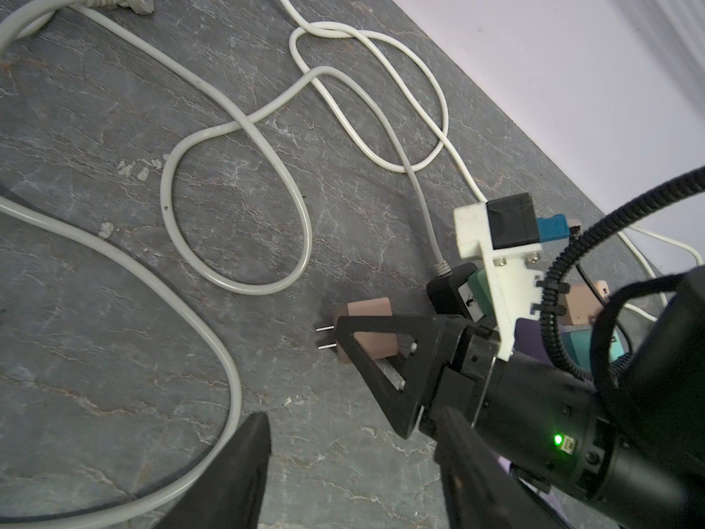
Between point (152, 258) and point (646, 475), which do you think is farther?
point (152, 258)

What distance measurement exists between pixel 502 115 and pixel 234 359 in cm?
52.8

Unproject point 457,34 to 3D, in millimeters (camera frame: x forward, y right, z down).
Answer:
(464, 164, -338)

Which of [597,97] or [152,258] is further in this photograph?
[597,97]

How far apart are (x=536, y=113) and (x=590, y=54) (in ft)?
0.31

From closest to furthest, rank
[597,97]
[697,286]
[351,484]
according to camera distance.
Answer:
[697,286] → [351,484] → [597,97]

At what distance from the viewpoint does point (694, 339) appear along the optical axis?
105mm

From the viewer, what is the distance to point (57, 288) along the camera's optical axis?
0.17m

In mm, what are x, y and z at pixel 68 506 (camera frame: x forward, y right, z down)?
(153, -147, 116)

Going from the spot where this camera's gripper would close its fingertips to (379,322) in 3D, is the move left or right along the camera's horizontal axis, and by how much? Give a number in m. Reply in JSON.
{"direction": "right", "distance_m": 0.019}

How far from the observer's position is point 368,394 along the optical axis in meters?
0.25

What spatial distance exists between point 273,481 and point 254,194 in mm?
198

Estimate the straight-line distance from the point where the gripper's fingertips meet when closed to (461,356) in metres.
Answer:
0.09

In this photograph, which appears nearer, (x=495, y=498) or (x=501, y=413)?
(x=495, y=498)

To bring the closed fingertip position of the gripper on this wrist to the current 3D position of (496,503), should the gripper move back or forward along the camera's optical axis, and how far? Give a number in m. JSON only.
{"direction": "back", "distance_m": 0.033}

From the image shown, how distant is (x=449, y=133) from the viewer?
407 mm

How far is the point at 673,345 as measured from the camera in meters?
0.11

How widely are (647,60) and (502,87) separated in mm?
182

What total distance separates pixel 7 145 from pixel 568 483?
0.36 m

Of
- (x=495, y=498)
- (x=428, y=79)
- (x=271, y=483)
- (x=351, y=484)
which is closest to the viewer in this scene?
(x=495, y=498)

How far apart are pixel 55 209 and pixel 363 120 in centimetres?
27.8

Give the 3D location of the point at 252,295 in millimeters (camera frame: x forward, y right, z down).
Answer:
(225, -76, 21)

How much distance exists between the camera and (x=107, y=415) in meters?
0.17

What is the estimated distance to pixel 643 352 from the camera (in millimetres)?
127

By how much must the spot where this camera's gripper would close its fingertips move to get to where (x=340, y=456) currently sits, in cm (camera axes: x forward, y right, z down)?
(12.8, -0.7, 8.4)

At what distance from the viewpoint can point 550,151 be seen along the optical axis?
541mm

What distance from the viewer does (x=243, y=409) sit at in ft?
0.66
